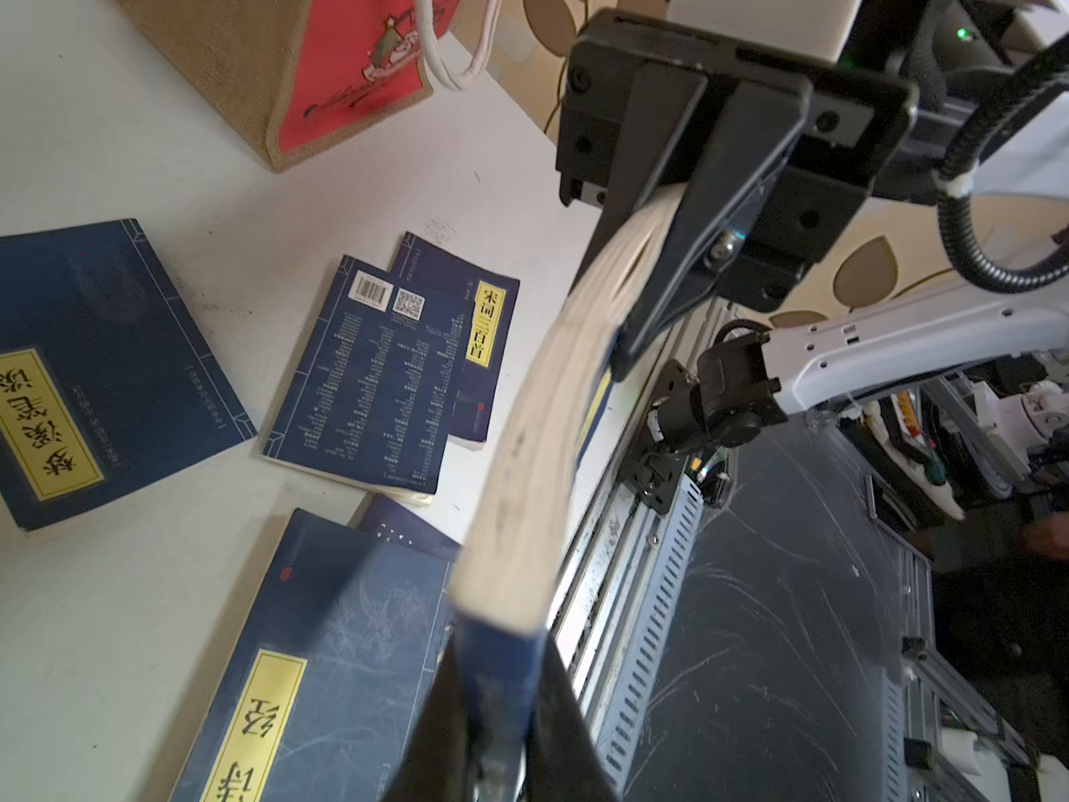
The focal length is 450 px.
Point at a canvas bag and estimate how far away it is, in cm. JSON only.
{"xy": [305, 71], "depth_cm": 35.8}
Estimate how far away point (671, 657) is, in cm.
42.7
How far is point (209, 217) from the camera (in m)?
0.37
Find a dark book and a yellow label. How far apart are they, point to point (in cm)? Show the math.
Dark book: at (60, 335), depth ≈ 28.9 cm
Yellow label: at (11, 377), depth ≈ 26.9 cm
Offset across the image ≈ 2.8 cm
Depth offset = 28.9 - 26.9 = 2.0 cm
Straight-line distance = √(offset across the image² + depth offset²) = √(2.8² + 2.0²) = 3.4 cm
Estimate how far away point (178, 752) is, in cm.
25.9
